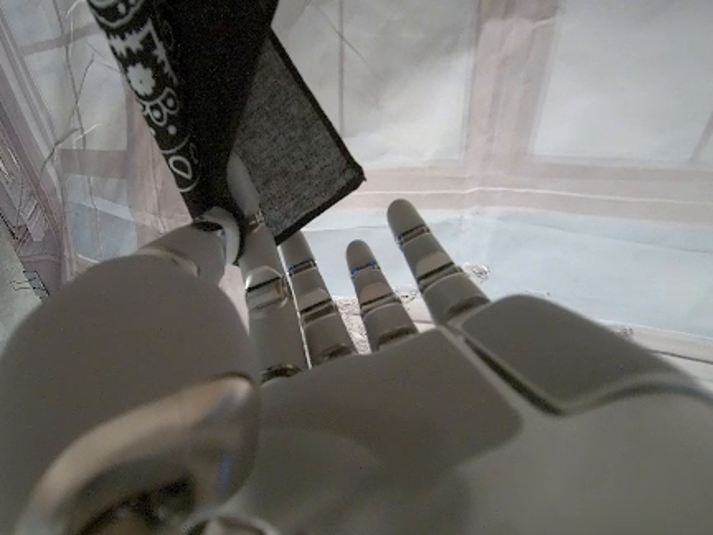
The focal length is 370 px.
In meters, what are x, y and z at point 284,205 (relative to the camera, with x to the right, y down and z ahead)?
(-0.030, -0.023, 0.147)

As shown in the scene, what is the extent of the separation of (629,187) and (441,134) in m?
0.112

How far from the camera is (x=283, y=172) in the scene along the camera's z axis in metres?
0.143

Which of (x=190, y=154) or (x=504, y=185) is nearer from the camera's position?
(x=190, y=154)

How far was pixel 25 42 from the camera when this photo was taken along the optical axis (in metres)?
0.377

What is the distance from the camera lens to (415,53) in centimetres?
23.4

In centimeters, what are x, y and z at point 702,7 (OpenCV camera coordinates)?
(15.4, -11.0, 20.2)

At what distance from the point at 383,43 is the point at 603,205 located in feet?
0.546

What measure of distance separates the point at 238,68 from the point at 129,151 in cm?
34.5

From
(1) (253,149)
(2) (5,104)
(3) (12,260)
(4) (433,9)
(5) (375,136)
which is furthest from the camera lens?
(3) (12,260)

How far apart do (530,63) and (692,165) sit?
102mm

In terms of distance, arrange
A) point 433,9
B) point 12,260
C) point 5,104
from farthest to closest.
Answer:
point 12,260 → point 5,104 → point 433,9

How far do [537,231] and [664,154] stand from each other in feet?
0.241

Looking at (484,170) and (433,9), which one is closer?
(433,9)

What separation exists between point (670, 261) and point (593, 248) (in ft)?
0.134

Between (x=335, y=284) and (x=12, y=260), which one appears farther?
(x=12, y=260)

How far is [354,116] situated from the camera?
25.9 centimetres

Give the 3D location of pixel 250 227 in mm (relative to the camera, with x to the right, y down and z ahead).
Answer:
(-38, -13, 126)

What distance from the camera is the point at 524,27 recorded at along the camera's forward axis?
0.709 ft

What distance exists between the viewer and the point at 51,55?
37.7cm

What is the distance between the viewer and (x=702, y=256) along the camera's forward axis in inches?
10.62

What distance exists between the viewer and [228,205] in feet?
0.394

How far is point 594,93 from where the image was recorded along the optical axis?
22.7 cm
